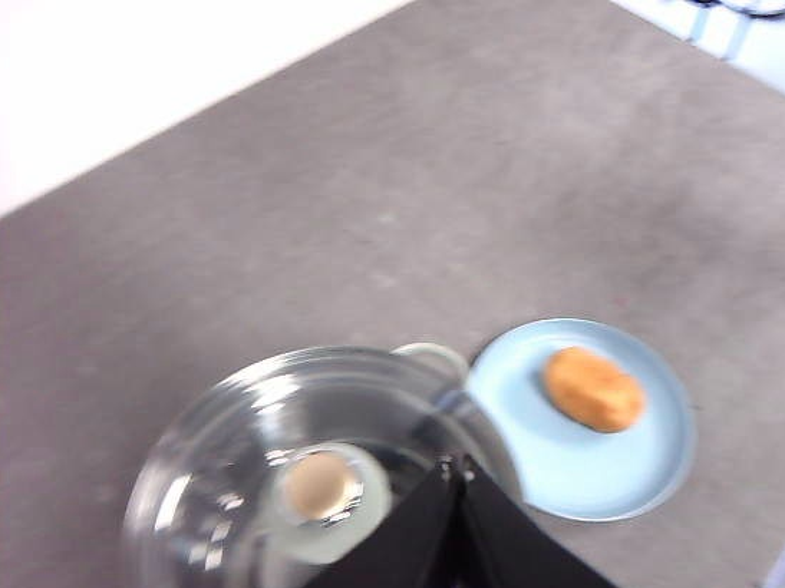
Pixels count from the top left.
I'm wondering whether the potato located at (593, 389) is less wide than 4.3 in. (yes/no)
yes
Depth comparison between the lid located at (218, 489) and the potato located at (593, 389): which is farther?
the potato
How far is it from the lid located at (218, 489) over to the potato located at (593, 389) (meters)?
approximately 0.313 m
